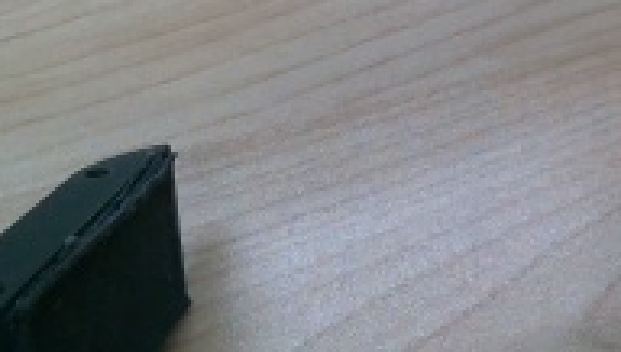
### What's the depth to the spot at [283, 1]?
~0.126 meters

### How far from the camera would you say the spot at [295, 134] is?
~0.114 meters

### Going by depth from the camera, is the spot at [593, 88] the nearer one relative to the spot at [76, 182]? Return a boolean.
false

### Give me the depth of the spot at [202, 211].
~0.110 meters

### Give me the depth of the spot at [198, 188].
~0.111 meters

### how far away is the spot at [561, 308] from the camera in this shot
~0.096 meters

